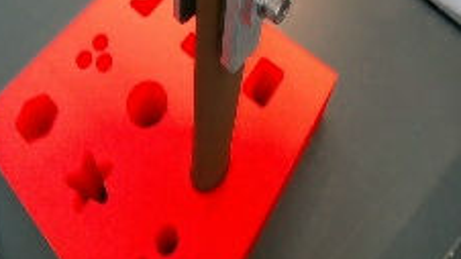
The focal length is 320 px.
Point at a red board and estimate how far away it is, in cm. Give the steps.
Location: (94, 135)
Edges: (25, 71), (260, 230)
Apparent size = sqrt((260 - 25)^2 + (230 - 71)^2) = 284 px
Physical size ≈ 23.3 cm
Depth = focal length * physical size / apparent size = 320 * 23.3 / 284 = 26.3 cm
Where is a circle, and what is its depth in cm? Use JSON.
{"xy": [145, 102], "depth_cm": 29.8}
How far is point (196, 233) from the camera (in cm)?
22.6
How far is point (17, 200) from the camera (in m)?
0.294
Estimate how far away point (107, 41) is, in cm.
31.4
